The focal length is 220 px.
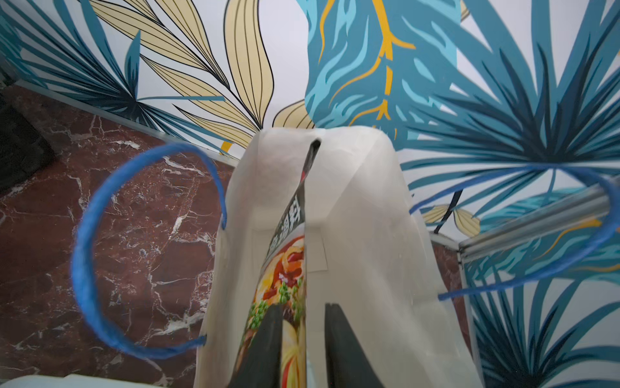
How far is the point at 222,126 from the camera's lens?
0.479 m

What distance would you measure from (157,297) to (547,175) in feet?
2.322

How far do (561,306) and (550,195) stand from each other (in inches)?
7.39

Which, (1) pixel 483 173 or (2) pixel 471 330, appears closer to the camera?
(1) pixel 483 173

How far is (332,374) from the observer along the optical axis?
0.064 metres

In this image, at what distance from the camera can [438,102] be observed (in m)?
0.340

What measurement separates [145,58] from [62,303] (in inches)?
15.58

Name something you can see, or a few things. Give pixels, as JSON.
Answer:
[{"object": "dark pouch", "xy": [285, 262]}, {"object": "cord handles", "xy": [83, 252]}]

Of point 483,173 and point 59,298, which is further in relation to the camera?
point 483,173

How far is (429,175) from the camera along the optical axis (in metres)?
0.452

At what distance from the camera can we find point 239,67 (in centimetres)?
37.0

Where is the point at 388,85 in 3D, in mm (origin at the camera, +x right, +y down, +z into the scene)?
(130, -152, 338)

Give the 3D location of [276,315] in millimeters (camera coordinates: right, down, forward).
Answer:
(-11, 45, 84)

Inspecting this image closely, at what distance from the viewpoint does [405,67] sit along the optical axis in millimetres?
315

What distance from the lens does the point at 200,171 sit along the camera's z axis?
0.492 meters

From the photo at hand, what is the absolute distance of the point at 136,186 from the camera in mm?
440

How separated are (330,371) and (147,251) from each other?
0.436m

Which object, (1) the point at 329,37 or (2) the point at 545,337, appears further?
(2) the point at 545,337
